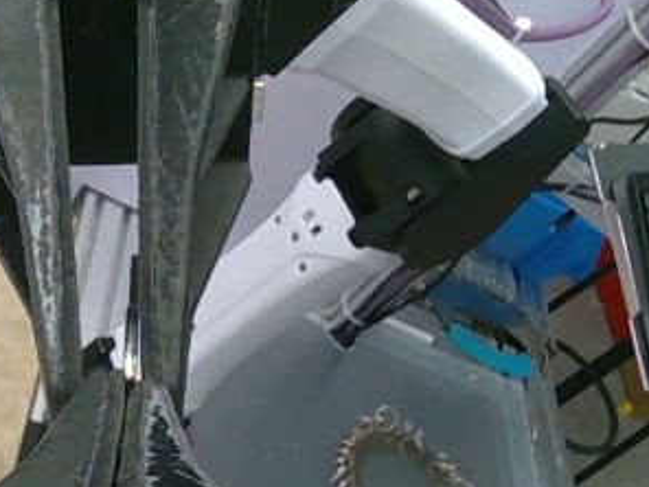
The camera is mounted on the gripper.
- how far away is point 277,485 from the camera in this shot
(Unit: cm)
- 83.0 cm
- Which one is less deep in the scene, point 343,75 or point 248,374?
- Point 343,75
- Does point 42,14 lie farther from the camera than point 27,406? Write 1 for yes and 0 for no.
- 0
- Judge whether point 47,159 lies more than 8 cm away from the camera. Write 1 for yes and 0 for no.
- 1
- In this picture, how far from the camera is point 492,20 in cm?
- 47.4 cm
- Measure the straight-line distance from point 248,374 to point 47,159. (Unit: cm)
- 75.0 cm
